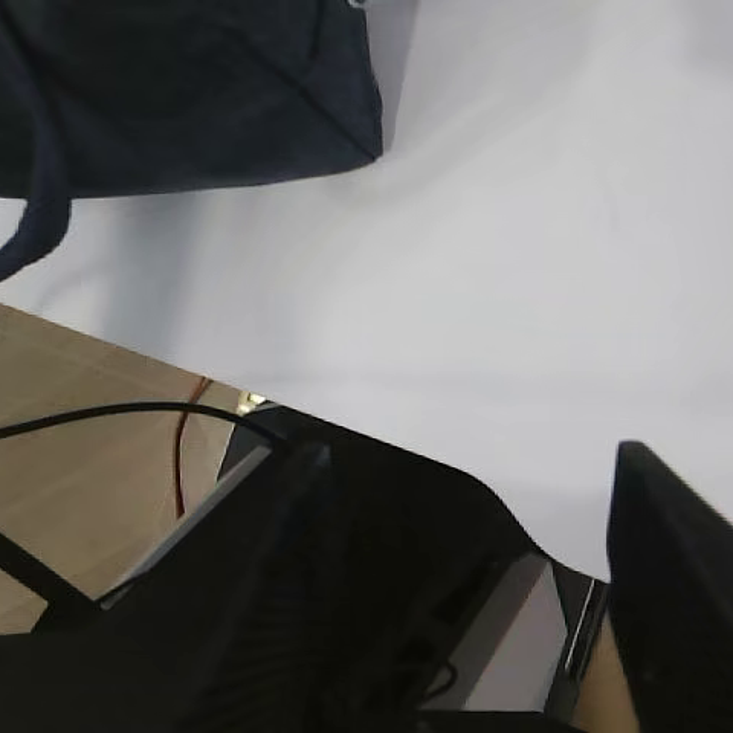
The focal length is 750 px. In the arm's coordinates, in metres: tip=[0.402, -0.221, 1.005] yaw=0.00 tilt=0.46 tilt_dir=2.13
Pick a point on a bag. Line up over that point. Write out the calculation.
Bag: pixel (182, 92)
Spot straight below the gripper: (587, 373)
Offset right in the image ≈ -0.135 m
Offset up in the image ≈ 0.109 m
Image right, in the arm's axes = (cos(yaw), sin(yaw)) = (cos(0.00), sin(0.00)) = (1.000, 0.000)
Image up, in the arm's axes = (-sin(yaw), cos(yaw)) = (0.000, 1.000)
Move = offset right * image right + offset up * image up = -0.135 * (1.000, 0.000) + 0.109 * (0.000, 1.000) = (-0.135, 0.109) m
New position = tip + move = (0.402, -0.221) + (-0.135, 0.109) = (0.267, -0.112) m
Distance to move = sqrt((-0.135)^2 + 0.109^2) = 0.174 m
Lined up before the move (within 0.02 m)? 0.174 >= 0.02, so no
